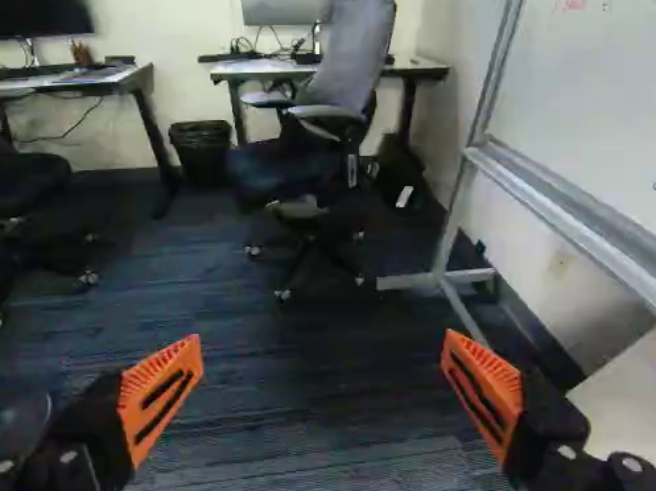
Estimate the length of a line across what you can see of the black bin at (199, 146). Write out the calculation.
True size ~ 42.8 cm
Endpoints: (199, 122), (199, 188)
Size in the image = 188 - 122 = 66 px
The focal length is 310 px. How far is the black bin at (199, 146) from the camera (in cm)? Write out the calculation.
Distance = focal length * true size / size in the image = 310 * 42.8 / 66 = 201.0 cm
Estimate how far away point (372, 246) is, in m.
1.715
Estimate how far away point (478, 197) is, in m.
1.506
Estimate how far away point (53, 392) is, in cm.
106.1
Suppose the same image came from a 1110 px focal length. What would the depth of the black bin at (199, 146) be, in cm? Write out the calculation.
Distance = focal length * true size / size in the image = 1110 * 42.8 / 66 = 719.8 cm
